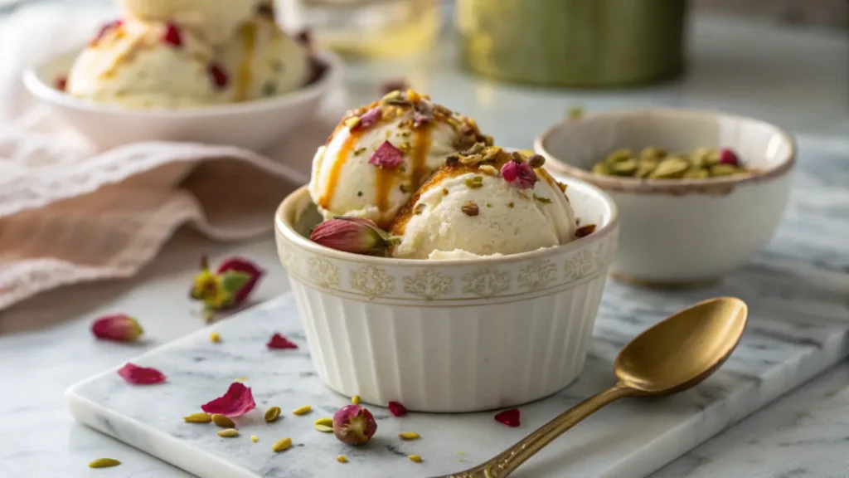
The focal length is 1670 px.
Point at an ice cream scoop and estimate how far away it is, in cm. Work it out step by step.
Position in the image: (484, 209)
Endpoints: (392, 223), (565, 196)
Apparent size = sqrt((565 - 392)**2 + (223 - 196)**2) = 175 px
Real size ~ 4.8 cm
Distance = focal length * real size / apparent size = 1670 * 4.8 / 175 = 45.8 cm
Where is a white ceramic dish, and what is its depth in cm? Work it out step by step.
Position in the image: (448, 314)
Endpoints: (303, 319), (596, 311)
Apparent size = sqrt((596 - 303)**2 + (319 - 311)**2) = 293 px
Real size ~ 7.9 cm
Distance = focal length * real size / apparent size = 1670 * 7.9 / 293 = 45.0 cm
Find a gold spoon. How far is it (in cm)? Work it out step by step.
Position in the image: (644, 371)
Endpoints: (451, 475), (746, 307)
Apparent size = sqrt((746 - 451)**2 + (475 - 307)**2) = 339 px
Real size ~ 9.5 cm
Distance = focal length * real size / apparent size = 1670 * 9.5 / 339 = 46.8 cm
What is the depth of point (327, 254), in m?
0.45
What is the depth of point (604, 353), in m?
0.49
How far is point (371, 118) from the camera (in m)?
0.48
